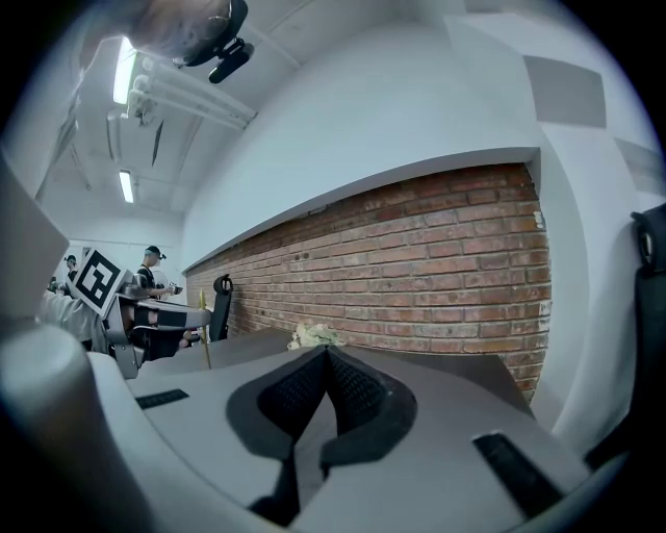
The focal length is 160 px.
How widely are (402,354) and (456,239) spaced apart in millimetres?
456

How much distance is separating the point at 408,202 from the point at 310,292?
24.06 inches

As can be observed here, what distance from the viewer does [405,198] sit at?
1.825 ft

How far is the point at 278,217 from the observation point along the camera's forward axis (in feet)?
2.641

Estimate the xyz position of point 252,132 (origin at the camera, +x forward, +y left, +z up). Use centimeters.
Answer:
(109.6, 74.1, 124.6)

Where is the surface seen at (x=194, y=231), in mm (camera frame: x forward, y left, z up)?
(2000, 2211, 566)

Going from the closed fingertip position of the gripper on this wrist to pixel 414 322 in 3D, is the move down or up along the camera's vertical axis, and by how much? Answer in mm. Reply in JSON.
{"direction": "down", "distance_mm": 151}

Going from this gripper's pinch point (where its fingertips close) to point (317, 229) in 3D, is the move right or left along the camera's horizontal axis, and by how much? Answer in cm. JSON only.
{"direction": "left", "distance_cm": 6.7}

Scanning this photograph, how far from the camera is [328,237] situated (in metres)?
0.754

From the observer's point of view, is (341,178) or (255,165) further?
(255,165)

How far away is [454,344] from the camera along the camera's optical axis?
437 millimetres

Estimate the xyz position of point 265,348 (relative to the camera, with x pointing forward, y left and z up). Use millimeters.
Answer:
(637, 302, -370)

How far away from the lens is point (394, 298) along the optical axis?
0.570m

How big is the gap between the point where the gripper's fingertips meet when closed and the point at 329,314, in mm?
649

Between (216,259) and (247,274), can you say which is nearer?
(247,274)

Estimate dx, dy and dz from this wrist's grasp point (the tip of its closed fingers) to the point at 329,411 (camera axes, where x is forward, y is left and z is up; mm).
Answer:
(191, 0, -295)

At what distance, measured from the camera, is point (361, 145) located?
0.517 metres

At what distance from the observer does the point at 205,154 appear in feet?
6.374

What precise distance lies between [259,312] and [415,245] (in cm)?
107.6

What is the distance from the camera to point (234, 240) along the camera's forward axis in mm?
1141

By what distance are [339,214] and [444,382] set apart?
29.27 inches

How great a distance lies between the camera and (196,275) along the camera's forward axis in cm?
240.4

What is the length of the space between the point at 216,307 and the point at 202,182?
2.426m

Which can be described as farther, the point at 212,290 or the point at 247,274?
the point at 212,290

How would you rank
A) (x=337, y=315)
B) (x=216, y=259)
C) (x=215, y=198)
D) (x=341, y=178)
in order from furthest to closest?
(x=216, y=259) > (x=215, y=198) > (x=337, y=315) > (x=341, y=178)

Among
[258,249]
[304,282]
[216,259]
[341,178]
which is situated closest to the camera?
[341,178]

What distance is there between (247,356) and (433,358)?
706mm
